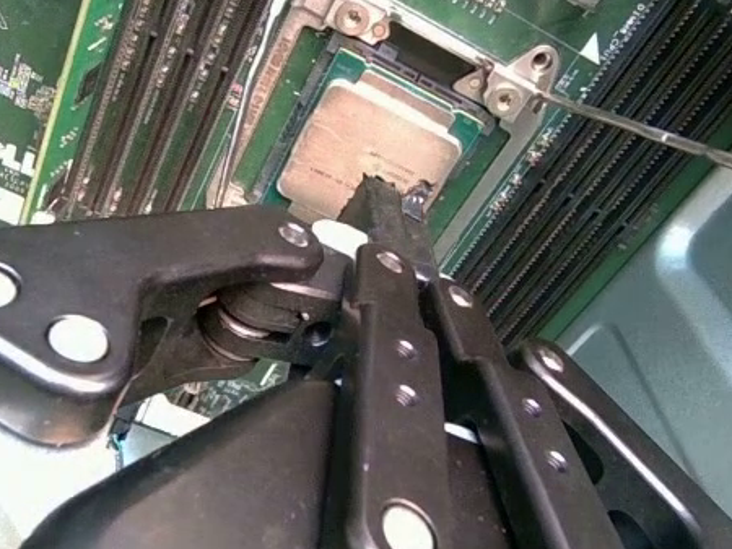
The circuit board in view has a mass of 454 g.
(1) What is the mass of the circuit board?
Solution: 454 g
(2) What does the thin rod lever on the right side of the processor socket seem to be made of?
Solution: It seems to be made of metal.
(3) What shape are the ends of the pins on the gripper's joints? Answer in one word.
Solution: Round
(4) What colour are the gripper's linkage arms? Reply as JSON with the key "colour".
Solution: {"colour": "black"}
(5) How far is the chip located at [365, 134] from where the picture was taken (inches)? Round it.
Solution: approx. 7 in
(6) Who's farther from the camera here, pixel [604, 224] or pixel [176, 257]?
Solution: pixel [604, 224]
